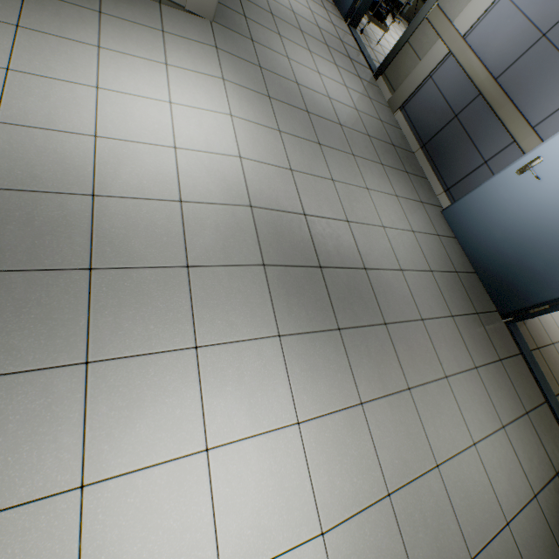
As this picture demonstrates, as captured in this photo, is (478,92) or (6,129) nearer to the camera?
(6,129)

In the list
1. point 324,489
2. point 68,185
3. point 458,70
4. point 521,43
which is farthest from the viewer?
point 458,70

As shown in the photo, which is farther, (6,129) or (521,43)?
(521,43)

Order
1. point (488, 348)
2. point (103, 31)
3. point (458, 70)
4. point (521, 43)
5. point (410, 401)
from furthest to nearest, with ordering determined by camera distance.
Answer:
1. point (458, 70)
2. point (521, 43)
3. point (488, 348)
4. point (103, 31)
5. point (410, 401)

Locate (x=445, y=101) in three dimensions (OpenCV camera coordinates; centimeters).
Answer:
(228, -243, 383)

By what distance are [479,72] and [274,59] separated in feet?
8.25

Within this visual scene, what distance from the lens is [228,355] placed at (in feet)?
5.20

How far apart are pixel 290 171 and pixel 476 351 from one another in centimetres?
248

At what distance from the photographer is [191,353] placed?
1.52 metres

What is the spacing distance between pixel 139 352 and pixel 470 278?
355 cm

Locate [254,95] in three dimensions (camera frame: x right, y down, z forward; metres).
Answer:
(-0.25, -1.84, 2.80)

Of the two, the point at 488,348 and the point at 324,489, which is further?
the point at 488,348

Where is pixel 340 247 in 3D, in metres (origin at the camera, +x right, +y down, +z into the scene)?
(0.52, -0.28, 2.41)

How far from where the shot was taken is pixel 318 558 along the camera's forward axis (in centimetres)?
133

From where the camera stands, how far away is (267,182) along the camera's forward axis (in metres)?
2.33

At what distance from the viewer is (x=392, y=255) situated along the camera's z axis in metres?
2.74

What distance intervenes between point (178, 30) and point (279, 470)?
12.5 feet

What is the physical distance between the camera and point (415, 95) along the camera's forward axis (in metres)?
4.21

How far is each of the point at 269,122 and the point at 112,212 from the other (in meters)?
1.78

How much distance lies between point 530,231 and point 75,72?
4331 mm

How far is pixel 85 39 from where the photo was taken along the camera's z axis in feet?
7.30

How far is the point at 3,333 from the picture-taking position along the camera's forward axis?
4.15 feet

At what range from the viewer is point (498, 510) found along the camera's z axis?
1983 millimetres
